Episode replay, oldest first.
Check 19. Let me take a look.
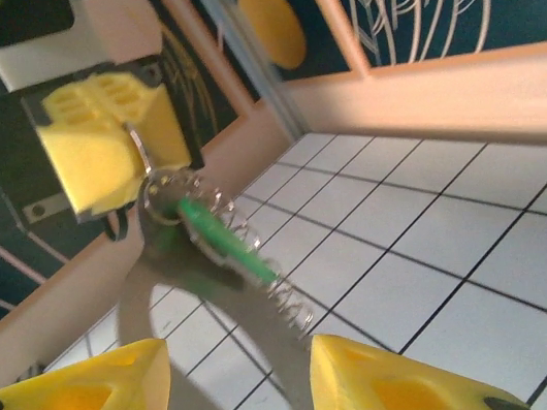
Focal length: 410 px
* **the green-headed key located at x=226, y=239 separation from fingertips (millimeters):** 54
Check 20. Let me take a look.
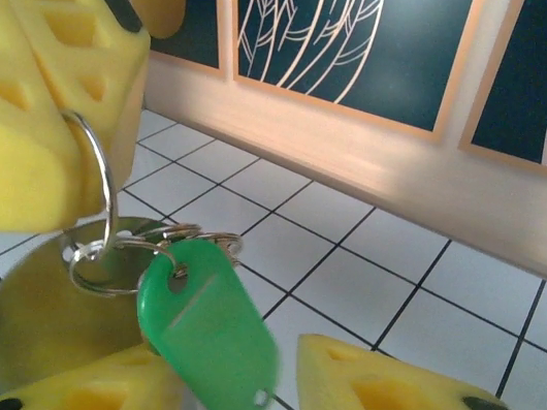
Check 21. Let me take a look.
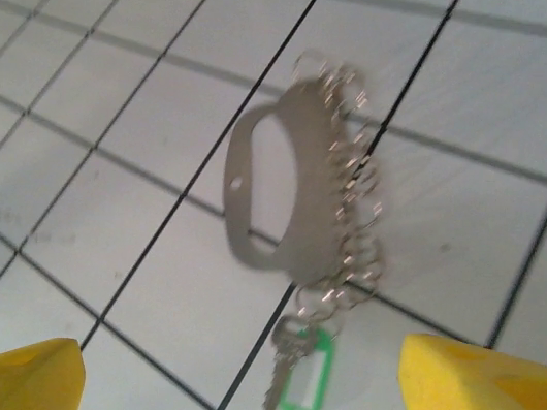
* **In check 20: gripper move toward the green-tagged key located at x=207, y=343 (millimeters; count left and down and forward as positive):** 7, -12, -7
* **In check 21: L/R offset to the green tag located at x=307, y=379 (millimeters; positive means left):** -38
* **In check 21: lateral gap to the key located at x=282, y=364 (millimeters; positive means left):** -26
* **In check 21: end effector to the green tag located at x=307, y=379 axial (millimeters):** 86
